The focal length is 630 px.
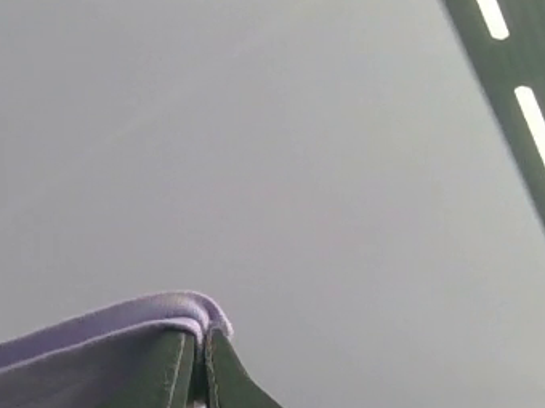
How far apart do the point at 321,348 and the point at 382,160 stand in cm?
29.9

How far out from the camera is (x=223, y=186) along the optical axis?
2.731 feet

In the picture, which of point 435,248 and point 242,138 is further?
point 435,248

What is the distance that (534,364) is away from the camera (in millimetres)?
1057

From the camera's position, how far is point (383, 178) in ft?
2.875

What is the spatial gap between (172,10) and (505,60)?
10.617 feet

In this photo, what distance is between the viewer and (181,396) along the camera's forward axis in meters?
0.099

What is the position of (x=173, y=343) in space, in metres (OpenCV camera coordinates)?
(-0.020, 0.028, 0.124)

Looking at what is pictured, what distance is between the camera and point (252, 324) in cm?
91.6

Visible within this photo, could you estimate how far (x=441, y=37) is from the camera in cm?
82.4

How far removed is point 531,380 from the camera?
1.070 meters

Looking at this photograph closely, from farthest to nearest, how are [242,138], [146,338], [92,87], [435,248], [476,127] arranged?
[435,248] > [476,127] > [242,138] > [92,87] > [146,338]

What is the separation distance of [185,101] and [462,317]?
21.30 inches

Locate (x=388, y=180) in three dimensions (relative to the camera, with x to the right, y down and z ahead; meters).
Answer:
(0.154, -0.030, 0.879)

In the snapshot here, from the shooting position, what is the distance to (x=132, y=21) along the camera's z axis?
0.737 meters

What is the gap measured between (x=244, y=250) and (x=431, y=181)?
0.272 metres

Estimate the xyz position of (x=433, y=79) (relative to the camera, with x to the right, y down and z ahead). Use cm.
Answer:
(20.1, -15.6, 84.1)

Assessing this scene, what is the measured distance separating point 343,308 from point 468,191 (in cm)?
23.9

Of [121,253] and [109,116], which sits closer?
[109,116]

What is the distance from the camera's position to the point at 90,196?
2.620 feet

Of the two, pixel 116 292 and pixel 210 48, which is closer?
pixel 210 48

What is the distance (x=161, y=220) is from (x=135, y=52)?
21.7cm

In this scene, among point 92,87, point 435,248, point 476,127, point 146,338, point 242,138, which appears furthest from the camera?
point 435,248
